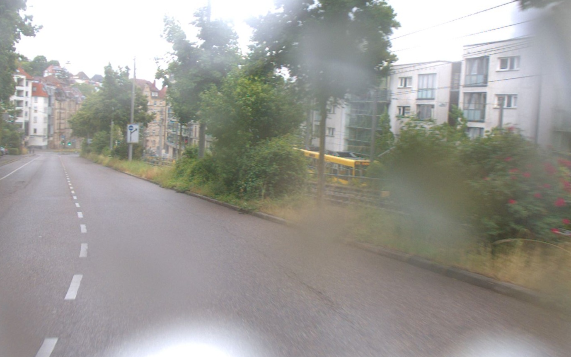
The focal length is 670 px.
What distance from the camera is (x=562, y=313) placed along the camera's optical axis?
663 cm

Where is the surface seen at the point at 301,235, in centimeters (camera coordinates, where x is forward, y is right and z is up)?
(1293, 32, -105)

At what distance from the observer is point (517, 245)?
8.46 metres

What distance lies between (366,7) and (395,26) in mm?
705

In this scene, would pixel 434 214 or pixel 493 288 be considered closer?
pixel 493 288

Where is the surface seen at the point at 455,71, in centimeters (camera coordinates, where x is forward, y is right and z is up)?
(6049, 1530, 919)

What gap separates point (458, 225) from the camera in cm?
1154

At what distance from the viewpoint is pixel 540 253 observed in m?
8.21

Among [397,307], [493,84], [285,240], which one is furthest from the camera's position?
[493,84]

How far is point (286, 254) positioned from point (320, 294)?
2895mm

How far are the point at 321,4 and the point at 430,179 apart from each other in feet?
24.9

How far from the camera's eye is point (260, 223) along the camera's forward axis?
1505cm

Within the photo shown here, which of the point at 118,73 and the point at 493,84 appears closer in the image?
the point at 493,84

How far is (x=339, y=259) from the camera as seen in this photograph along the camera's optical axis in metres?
10.0

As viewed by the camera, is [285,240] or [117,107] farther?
[117,107]

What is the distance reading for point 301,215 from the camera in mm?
14696

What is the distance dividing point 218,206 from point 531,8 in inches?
537

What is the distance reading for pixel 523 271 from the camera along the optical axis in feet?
25.9

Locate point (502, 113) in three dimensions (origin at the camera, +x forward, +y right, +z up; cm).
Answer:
(5155, 1665, 474)

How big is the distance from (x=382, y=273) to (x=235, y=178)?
42.6ft

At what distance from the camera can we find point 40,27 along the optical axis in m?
36.2

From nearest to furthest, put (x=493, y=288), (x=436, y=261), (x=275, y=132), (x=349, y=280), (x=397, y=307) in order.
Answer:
(x=397, y=307) → (x=493, y=288) → (x=349, y=280) → (x=436, y=261) → (x=275, y=132)

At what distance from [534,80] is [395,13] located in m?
38.3
